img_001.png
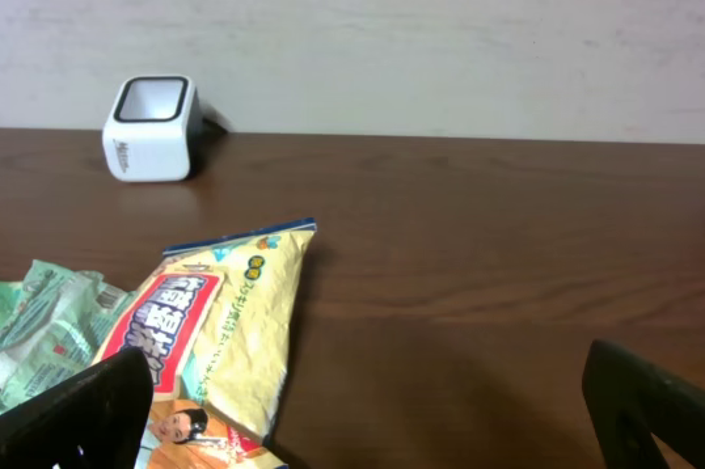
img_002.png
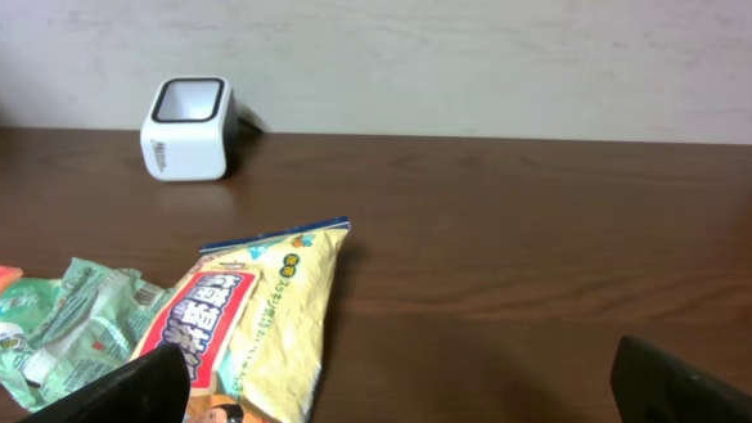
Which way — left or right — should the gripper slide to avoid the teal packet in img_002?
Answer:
Right
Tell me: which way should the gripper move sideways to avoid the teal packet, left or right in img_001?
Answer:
Right
